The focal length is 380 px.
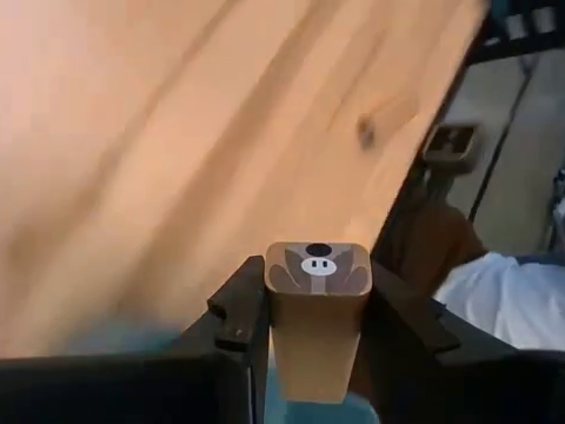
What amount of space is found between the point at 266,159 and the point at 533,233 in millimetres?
3258

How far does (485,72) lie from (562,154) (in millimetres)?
1486

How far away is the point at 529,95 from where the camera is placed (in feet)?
8.632

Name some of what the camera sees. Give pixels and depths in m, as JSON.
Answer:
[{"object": "tan block", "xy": [318, 309], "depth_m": 0.086}]

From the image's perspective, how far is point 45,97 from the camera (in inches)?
7.15

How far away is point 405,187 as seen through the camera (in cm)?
38.1

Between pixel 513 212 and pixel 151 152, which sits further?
pixel 513 212

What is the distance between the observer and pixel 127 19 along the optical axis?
202 millimetres

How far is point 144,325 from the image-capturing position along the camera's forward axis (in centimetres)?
22.3

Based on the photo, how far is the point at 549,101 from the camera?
286.6 centimetres

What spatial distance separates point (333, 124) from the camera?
1.016ft

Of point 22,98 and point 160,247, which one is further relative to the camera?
point 160,247

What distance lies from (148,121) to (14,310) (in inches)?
4.61

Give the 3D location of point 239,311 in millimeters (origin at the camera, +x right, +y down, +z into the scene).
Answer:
(-8, 19, 73)

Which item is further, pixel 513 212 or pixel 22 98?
pixel 513 212

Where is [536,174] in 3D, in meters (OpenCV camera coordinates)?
(1.871, -0.274, 2.814)

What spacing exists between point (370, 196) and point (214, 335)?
0.983 ft

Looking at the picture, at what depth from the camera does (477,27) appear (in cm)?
44.5
